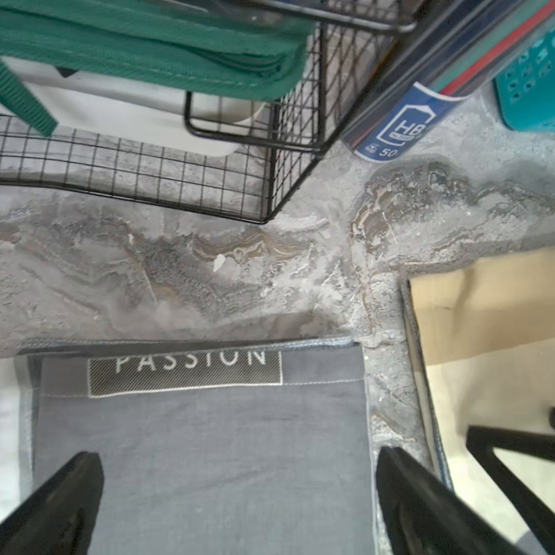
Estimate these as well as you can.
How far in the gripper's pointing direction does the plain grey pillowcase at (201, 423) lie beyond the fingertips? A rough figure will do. ~8 centimetres.
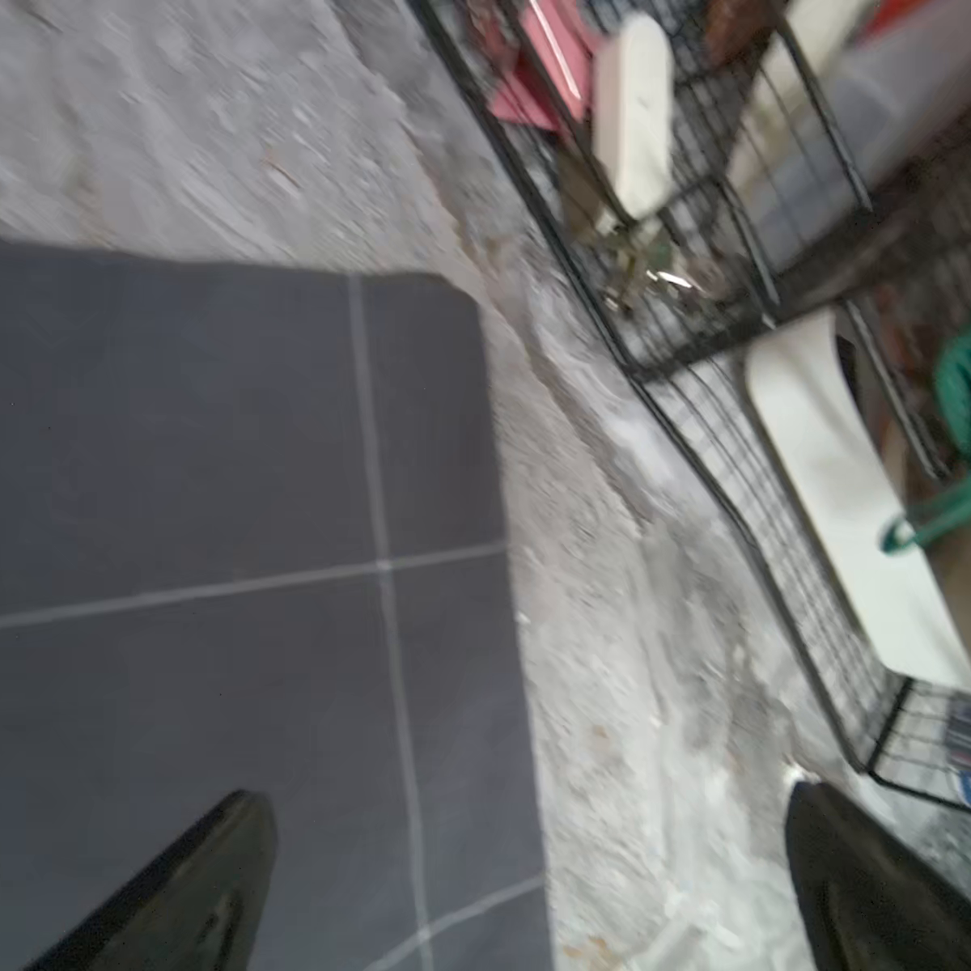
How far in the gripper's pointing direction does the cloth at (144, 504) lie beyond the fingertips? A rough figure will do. ~6 centimetres.
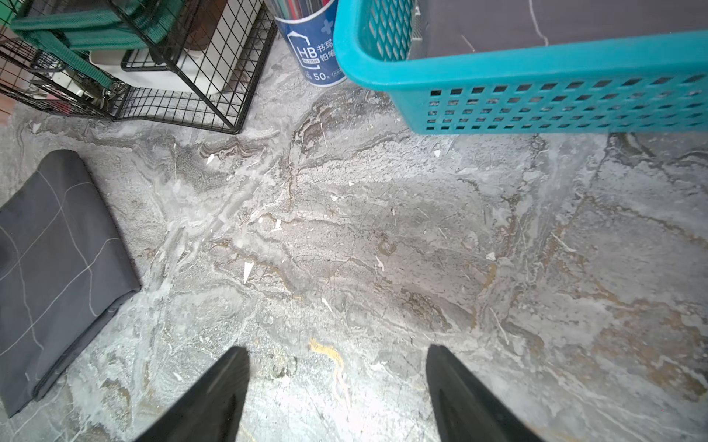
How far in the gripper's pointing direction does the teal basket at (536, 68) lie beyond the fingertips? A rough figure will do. ~6 centimetres.
